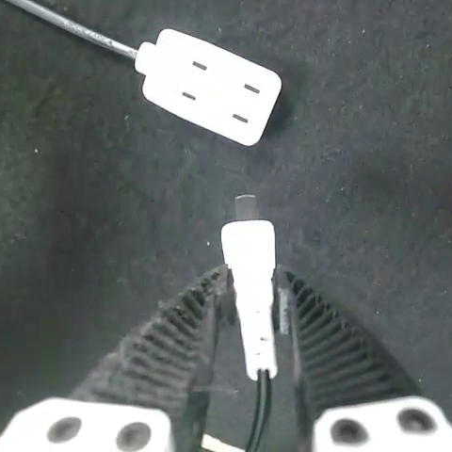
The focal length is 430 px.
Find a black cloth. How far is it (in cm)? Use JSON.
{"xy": [424, 134], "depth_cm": 18.4}
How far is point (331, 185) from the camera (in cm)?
19.1
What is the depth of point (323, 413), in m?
0.077
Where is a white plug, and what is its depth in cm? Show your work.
Location: (210, 87)
Opposite edges: (137, 55), (270, 113)
Apparent size = sqrt((270 - 137)^2 + (113 - 55)^2) = 145 px
True size ≈ 5.6 cm
Distance = focal length * true size / apparent size = 430 * 5.6 / 145 = 16.6 cm
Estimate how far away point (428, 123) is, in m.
0.182
